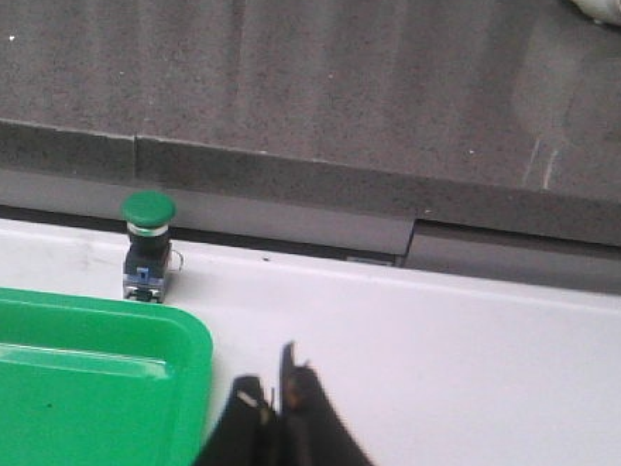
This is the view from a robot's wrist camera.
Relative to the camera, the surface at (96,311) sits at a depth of 45 centimeters.
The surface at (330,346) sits 50 centimeters from the camera.
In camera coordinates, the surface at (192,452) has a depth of 38 centimeters.
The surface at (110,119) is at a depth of 53 centimeters.
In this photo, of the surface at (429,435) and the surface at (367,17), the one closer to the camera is the surface at (429,435).
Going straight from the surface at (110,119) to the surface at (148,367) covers 20 centimeters.
